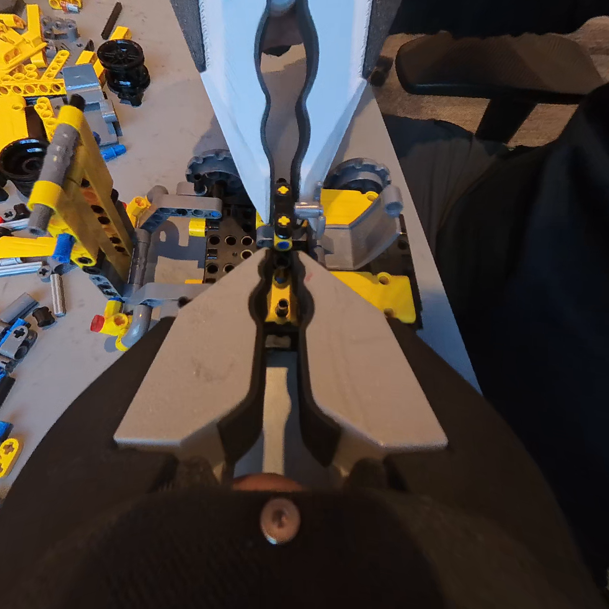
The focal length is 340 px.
Q1. Distance of the spot at (462,526) from the lens? A rough figure will do.
A1. 5 cm

Q2. Give the depth of the spot at (16,169) relative to the camera. A rough figure will do.
A2. 18 cm

Q3. From the camera's point of view, which is nearer: the spot at (482,373) or the spot at (297,225)?
A3. the spot at (297,225)

Q4. Looking at this photo, what's the depth of the spot at (305,262)? A rough figure will do.
A4. 12 cm

